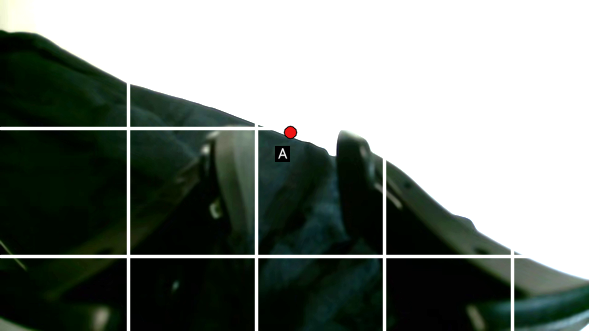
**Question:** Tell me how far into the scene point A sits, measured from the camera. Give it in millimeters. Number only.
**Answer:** 197

